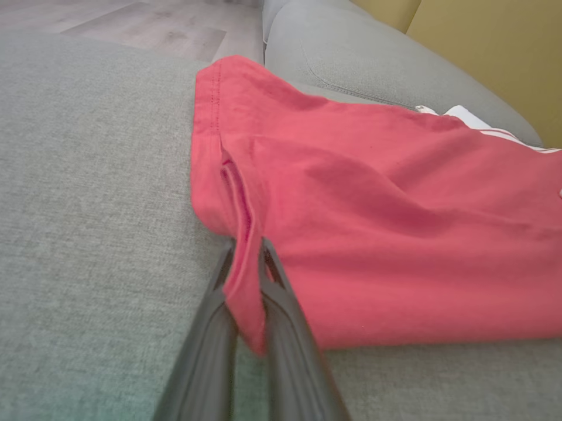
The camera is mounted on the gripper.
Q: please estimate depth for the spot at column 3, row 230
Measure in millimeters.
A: 102 millimetres from the camera.
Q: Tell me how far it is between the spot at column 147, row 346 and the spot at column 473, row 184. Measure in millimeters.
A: 227 millimetres or so.
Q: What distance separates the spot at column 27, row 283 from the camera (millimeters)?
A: Roughly 92 millimetres.
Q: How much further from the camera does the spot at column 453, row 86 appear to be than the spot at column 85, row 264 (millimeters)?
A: About 538 millimetres.
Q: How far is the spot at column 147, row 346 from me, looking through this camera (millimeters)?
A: Depth: 91 millimetres.
